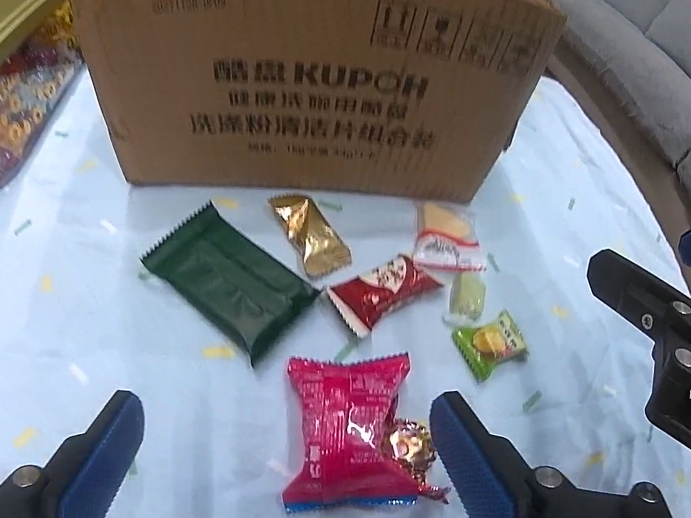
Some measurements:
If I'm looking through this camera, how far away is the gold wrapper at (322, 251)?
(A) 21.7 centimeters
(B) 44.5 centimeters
A
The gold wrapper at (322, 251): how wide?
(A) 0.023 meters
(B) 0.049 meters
A
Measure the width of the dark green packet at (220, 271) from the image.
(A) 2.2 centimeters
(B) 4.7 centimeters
B
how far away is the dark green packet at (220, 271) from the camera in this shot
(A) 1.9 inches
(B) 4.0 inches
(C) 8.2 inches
C
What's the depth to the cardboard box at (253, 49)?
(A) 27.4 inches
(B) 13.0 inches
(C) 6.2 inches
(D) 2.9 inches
C
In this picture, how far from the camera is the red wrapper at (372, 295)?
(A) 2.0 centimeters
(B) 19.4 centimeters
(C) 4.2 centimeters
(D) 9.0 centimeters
B
